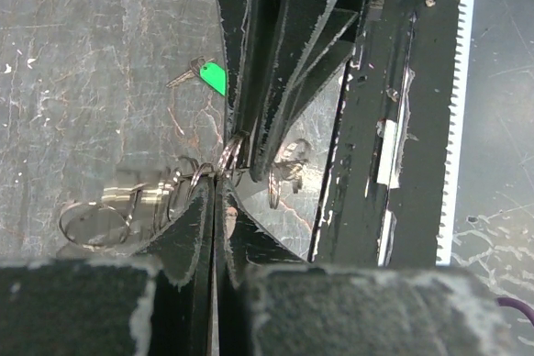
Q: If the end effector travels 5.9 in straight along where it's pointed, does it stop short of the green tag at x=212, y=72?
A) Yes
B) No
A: A) Yes
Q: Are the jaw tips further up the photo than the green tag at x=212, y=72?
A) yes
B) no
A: B) no
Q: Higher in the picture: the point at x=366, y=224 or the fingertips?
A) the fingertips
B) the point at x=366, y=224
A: A) the fingertips
